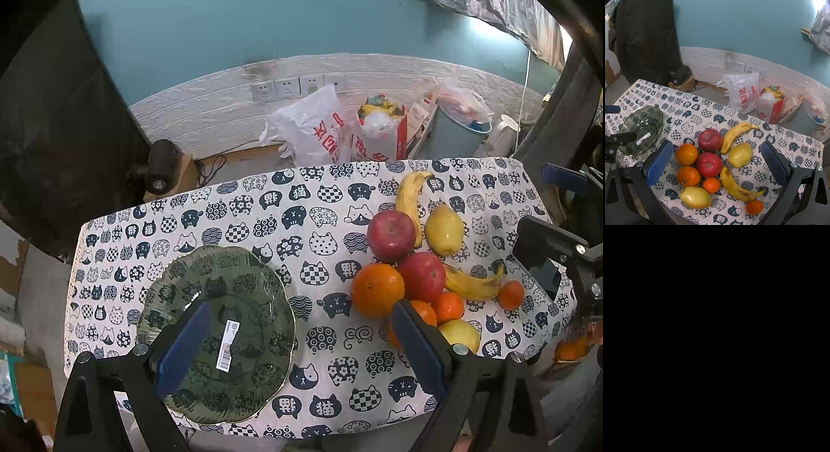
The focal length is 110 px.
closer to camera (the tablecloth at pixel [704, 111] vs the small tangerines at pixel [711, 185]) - The small tangerines
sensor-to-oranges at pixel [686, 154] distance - 261 millimeters
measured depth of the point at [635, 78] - 701 millimeters
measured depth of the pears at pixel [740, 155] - 275 millimeters
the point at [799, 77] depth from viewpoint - 579 millimeters
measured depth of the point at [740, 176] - 278 millimeters
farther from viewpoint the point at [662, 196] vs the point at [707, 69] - The point at [707, 69]
